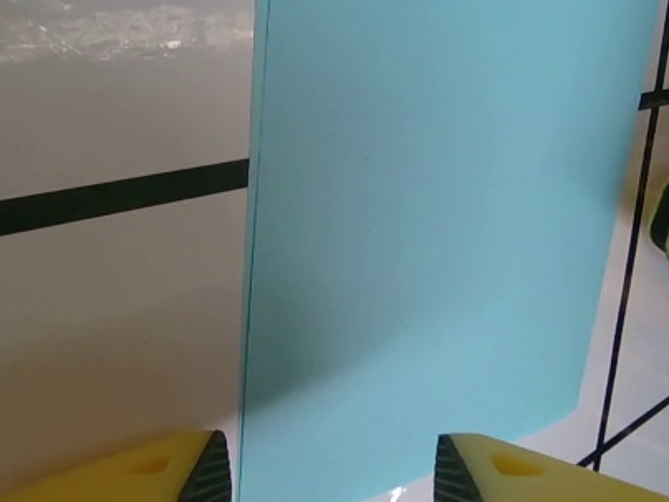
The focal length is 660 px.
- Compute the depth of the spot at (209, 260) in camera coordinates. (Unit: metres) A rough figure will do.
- 0.09 metres
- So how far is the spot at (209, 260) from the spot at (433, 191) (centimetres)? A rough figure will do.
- 4 centimetres
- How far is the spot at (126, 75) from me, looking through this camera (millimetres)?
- 74 millimetres
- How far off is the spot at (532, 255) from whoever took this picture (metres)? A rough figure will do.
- 0.14 metres
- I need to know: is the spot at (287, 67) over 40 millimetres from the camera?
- yes
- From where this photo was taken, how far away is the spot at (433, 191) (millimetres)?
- 114 millimetres
